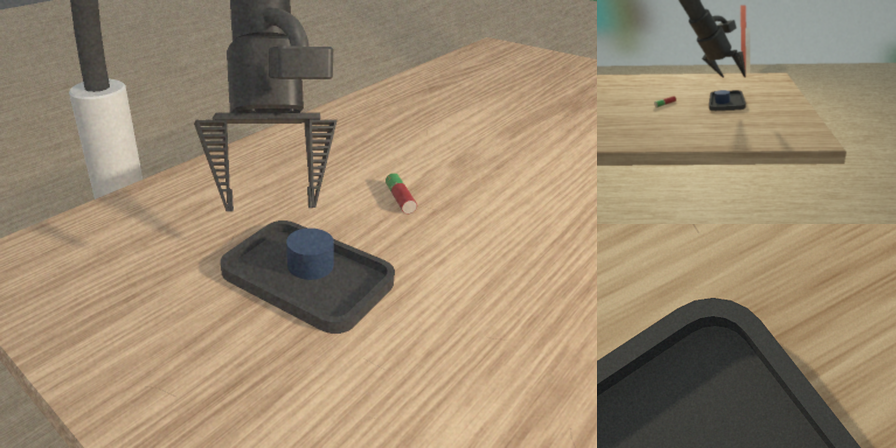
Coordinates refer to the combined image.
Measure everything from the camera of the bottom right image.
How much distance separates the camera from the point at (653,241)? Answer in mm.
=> 220 mm.
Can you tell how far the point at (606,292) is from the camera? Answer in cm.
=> 21 cm.
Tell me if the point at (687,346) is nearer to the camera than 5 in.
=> No.
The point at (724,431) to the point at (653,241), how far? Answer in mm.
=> 79 mm.
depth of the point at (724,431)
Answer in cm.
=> 19 cm.
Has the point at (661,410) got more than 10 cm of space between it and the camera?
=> Yes.
